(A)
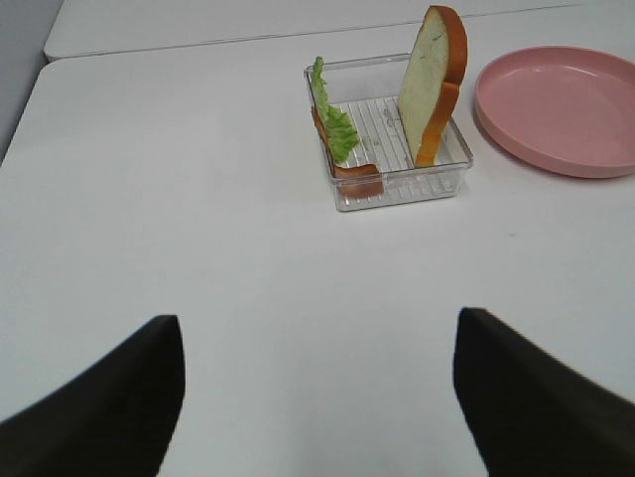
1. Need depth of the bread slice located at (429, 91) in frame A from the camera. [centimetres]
About 46.6 cm.
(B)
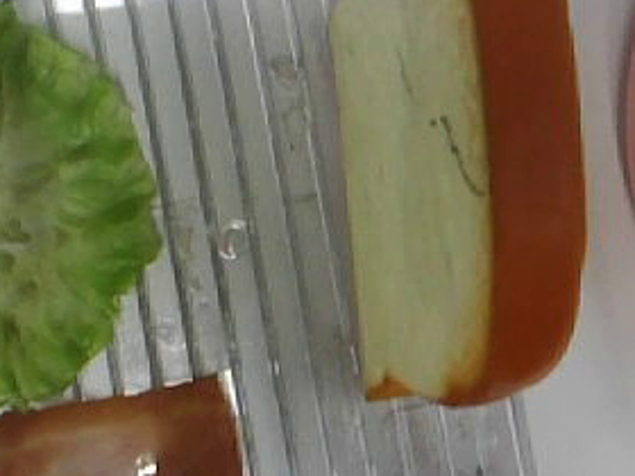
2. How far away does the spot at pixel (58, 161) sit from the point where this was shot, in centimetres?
About 32.0 cm.
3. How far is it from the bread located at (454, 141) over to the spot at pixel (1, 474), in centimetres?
About 14.5 cm.
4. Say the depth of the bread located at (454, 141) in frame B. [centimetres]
About 20.5 cm.
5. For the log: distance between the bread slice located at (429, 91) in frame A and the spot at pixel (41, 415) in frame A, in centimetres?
About 44.5 cm.
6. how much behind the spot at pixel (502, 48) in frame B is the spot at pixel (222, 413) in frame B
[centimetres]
About 12.7 cm.
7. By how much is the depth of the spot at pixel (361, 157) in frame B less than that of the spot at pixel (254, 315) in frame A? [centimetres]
11.1 cm.
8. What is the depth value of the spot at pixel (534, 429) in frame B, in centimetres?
About 32.0 cm.
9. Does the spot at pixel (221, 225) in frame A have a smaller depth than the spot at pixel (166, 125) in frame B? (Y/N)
N.
